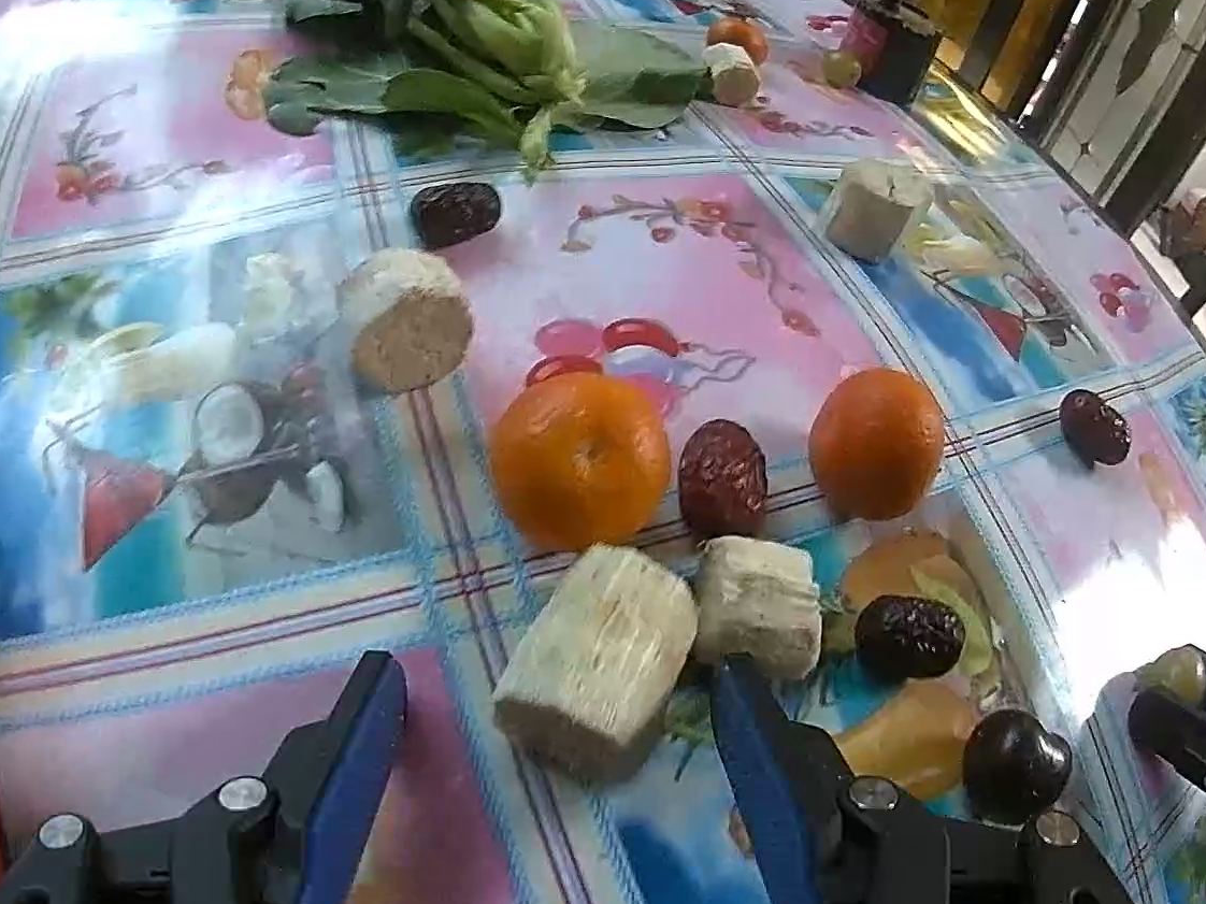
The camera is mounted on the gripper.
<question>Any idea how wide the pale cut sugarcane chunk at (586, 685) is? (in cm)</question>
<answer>2.5 cm</answer>
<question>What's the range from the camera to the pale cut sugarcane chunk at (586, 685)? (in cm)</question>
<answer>10.0 cm</answer>
